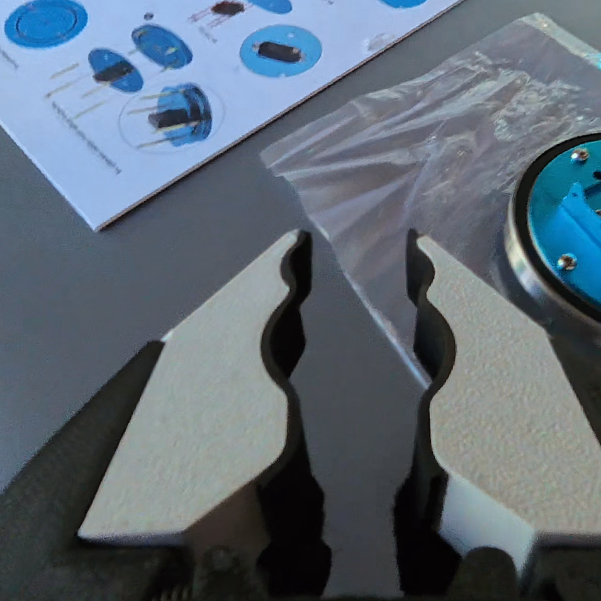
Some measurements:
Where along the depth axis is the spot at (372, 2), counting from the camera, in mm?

approximately 262mm

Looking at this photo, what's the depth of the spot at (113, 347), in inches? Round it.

approximately 7in

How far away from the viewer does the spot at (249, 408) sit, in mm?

approximately 82mm

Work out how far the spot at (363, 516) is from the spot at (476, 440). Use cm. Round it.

approximately 9cm

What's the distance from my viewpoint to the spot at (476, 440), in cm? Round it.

approximately 7cm

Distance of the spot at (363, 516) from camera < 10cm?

no

